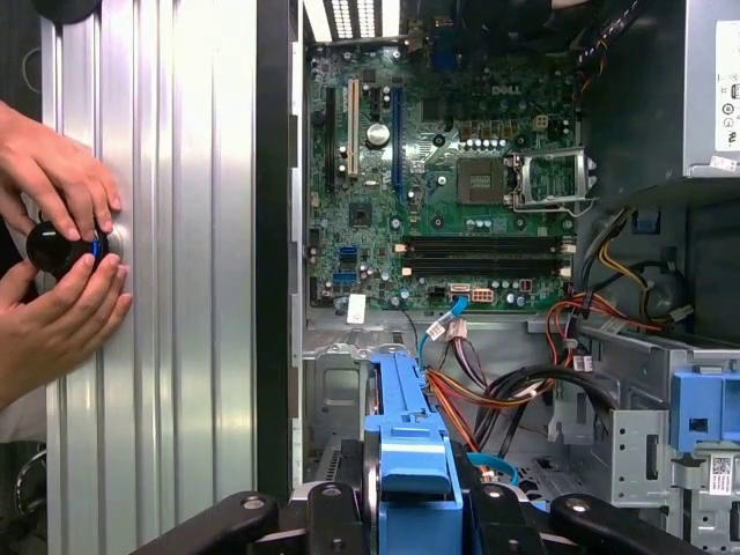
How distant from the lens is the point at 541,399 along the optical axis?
44.0 centimetres

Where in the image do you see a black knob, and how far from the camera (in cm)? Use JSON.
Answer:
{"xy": [57, 246], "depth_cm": 40.7}

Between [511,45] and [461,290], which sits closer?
[511,45]

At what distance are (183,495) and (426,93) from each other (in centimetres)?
46.1

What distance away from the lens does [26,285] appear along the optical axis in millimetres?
420

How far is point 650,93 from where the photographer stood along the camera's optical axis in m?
0.310

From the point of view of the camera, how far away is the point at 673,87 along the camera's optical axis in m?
0.286

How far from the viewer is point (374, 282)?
42.8 cm

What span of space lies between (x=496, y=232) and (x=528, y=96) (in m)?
0.129

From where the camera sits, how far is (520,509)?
0.105m

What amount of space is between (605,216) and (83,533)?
0.606 meters

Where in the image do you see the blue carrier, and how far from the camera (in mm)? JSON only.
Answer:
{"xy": [411, 450], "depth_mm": 124}

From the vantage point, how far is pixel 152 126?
0.450 metres

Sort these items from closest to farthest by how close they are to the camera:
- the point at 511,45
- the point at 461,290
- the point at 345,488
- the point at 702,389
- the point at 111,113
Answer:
the point at 345,488
the point at 702,389
the point at 511,45
the point at 461,290
the point at 111,113

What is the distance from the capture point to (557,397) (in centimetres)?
38.2

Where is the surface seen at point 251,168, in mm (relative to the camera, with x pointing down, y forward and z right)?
(-113, 447, -116)

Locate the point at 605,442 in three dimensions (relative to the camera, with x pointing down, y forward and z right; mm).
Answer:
(129, 369, 192)

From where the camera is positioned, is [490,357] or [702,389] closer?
[702,389]

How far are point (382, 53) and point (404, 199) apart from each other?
0.137 meters
